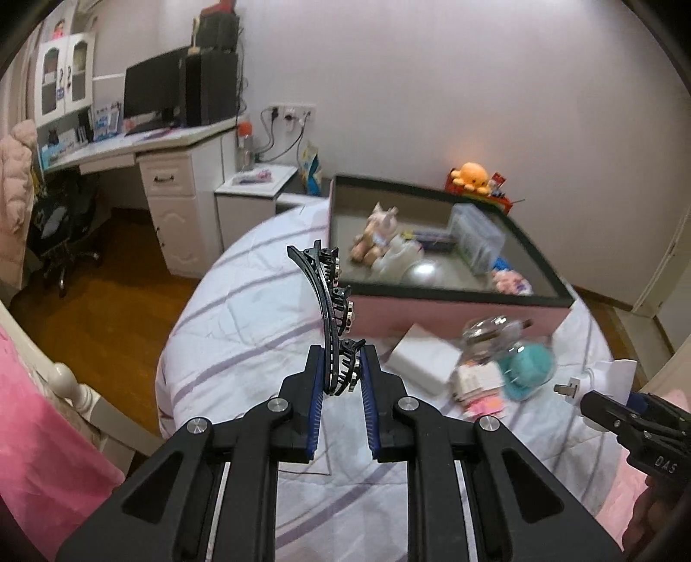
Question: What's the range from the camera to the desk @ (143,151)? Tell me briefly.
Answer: About 0.790m.

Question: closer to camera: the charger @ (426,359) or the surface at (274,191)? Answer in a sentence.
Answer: That would be the charger @ (426,359).

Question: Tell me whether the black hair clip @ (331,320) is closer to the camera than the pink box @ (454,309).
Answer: yes

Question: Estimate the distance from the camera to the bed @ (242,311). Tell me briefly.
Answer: Somewhere near 0.226m.

